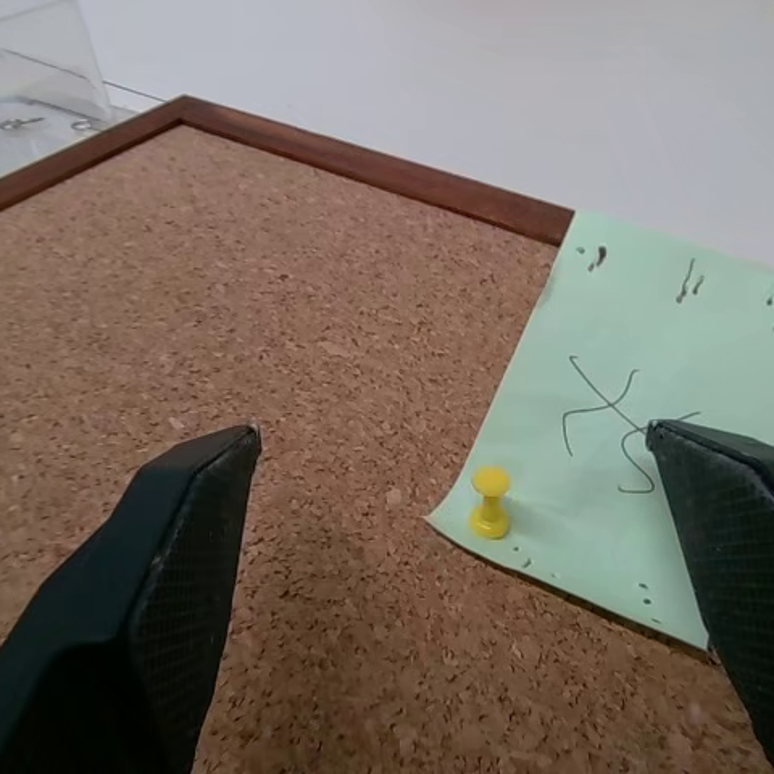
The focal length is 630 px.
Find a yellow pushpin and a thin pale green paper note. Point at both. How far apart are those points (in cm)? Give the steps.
Yellow pushpin: pixel (491, 523), depth: about 11.4 cm
Thin pale green paper note: pixel (660, 326), depth: about 11.9 cm
Difference in the image plane: about 4.9 cm
Depth difference = 11.9 - 11.4 = 0.5 cm
Total distance = sqrt(difference in the image plane^2 + depth difference^2) = sqrt(4.9^2 + 0.5^2) = 4.9 cm
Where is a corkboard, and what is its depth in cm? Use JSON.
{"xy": [208, 282], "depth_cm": 17.6}
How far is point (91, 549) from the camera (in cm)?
6.7
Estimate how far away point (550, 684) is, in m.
0.098
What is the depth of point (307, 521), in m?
0.120
